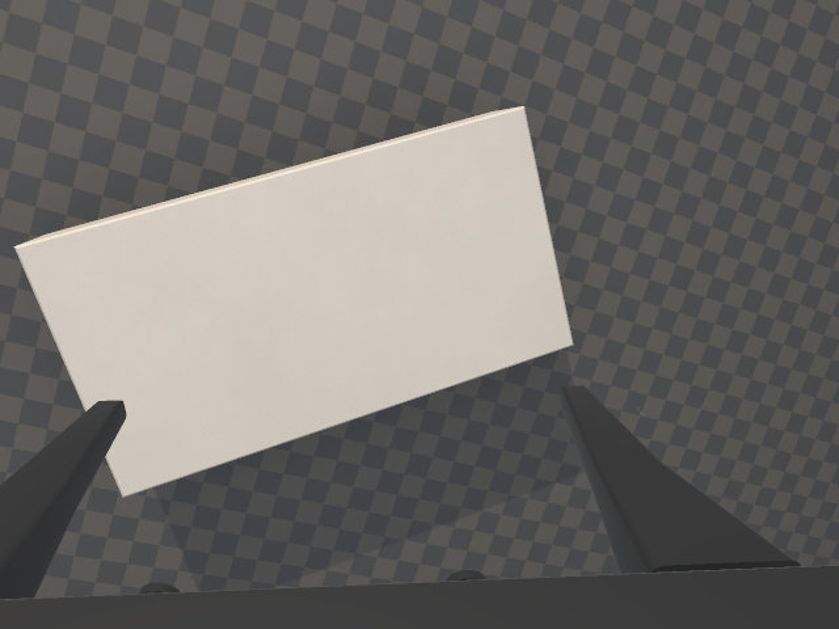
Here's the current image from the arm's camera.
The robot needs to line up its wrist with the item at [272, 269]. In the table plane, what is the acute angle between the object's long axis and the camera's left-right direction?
15°
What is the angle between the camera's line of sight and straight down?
18°
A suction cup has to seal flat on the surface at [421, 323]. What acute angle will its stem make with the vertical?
0°
